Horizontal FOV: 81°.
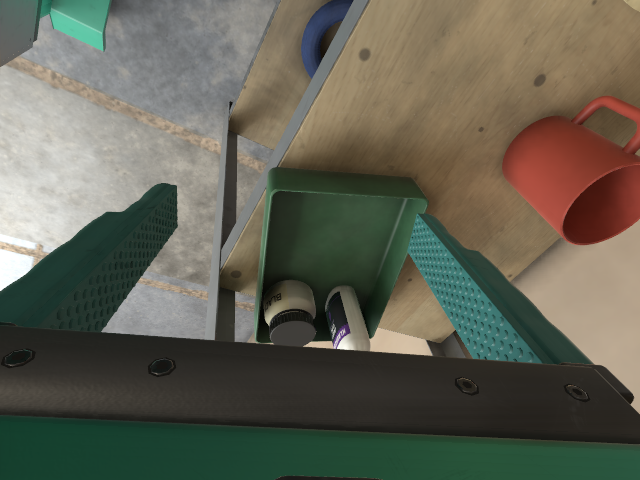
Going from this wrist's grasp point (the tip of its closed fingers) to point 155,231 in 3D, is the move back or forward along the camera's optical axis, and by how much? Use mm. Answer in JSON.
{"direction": "back", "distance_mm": 39}

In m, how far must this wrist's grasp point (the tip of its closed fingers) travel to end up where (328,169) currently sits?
0.239

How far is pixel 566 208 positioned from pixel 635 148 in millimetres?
80

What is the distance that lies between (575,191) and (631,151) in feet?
0.207

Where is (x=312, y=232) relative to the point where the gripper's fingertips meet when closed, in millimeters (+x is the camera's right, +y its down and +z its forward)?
(2, 1, 280)

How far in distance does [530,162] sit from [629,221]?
0.385 ft

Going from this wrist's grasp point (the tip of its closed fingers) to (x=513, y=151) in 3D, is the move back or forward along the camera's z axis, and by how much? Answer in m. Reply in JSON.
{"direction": "forward", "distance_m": 0.235}

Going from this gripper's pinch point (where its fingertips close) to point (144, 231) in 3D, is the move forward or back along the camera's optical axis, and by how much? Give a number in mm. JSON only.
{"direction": "back", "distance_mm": 53}

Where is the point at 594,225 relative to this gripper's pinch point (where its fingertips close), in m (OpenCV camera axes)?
(0.318, -0.005, 0.214)

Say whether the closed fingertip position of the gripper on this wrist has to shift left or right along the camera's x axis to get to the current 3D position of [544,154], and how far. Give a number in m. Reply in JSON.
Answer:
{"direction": "right", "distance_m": 0.251}

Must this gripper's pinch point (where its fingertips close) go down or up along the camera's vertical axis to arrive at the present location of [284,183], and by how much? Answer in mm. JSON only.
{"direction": "up", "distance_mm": 48}

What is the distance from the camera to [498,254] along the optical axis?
57.7 cm

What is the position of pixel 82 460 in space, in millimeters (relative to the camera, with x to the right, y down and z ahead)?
(-32, 30, 51)

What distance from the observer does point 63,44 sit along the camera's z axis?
848mm

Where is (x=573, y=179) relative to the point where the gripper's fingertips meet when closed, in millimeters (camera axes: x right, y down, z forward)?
(257, -47, 158)

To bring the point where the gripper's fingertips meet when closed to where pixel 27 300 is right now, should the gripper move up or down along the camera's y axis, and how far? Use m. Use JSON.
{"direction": "down", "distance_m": 0.026}

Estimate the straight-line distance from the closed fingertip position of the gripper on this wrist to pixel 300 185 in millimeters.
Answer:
193

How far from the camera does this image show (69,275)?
0.108 meters

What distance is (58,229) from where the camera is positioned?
1.142m

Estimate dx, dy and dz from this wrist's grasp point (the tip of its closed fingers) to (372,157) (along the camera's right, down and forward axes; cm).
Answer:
(7.2, -8.4, 22.7)
